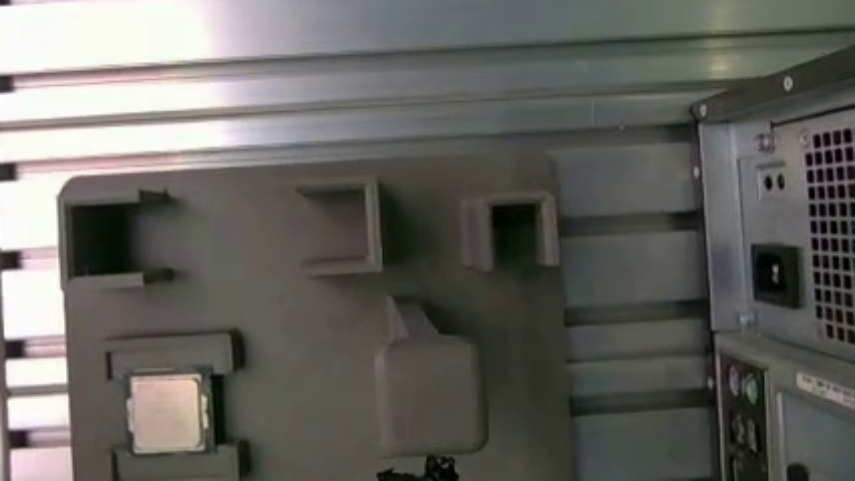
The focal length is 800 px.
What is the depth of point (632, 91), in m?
0.360
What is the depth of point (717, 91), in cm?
36.0
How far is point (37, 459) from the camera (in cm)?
35.3
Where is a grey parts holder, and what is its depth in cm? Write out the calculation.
Pixel: (250, 383)
Edges: (71, 400), (565, 371)
Size in pixels = √((565 − 71)² + (400 − 371)²) = 495 px
Real size ≈ 21.7 cm
Depth = focal length × real size ÷ size in pixels = 800 × 21.7 ÷ 495 = 35.1 cm
